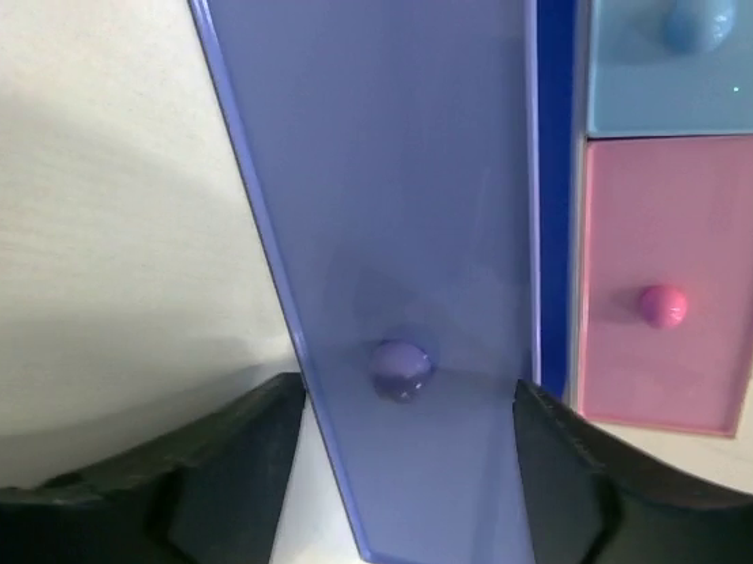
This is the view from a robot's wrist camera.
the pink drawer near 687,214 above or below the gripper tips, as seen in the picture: above
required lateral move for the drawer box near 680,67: right
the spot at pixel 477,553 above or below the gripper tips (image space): below
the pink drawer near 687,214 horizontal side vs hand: right
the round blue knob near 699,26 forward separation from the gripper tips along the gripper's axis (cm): 11.2
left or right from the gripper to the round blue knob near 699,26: right
